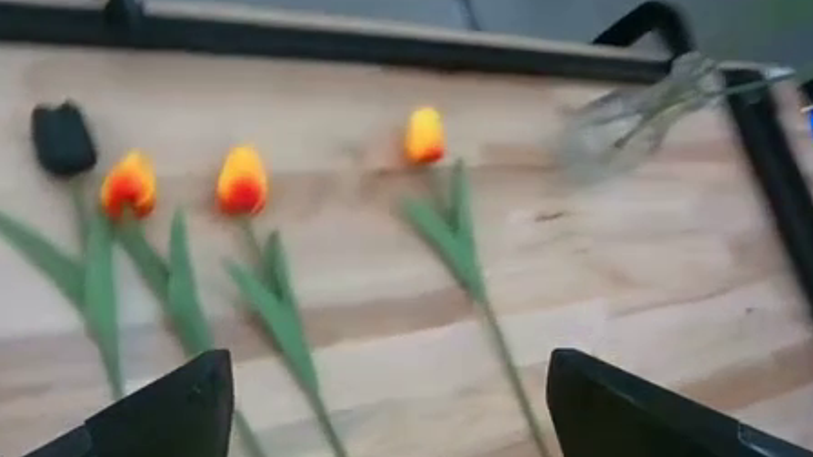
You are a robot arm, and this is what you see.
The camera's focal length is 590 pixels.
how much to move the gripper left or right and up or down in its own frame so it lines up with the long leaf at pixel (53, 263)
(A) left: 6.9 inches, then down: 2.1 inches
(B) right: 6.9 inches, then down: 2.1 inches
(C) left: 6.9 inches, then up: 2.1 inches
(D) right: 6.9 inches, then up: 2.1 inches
A
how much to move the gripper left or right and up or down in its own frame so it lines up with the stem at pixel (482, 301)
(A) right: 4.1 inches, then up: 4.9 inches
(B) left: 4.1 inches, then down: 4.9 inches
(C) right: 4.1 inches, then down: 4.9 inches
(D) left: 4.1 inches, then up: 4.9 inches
C
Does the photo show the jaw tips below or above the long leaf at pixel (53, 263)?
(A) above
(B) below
B
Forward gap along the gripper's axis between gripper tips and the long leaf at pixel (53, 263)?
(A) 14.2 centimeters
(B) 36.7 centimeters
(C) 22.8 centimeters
C
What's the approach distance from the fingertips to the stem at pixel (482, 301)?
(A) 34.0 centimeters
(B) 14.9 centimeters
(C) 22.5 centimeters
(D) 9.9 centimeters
A
